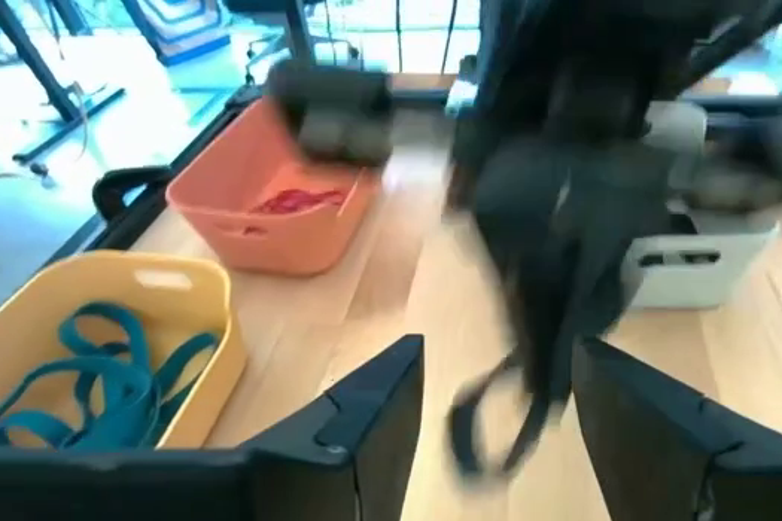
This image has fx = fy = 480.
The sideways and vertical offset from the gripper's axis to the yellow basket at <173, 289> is 22 cm left and 8 cm down.
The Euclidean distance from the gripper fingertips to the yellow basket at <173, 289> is 33 cm.
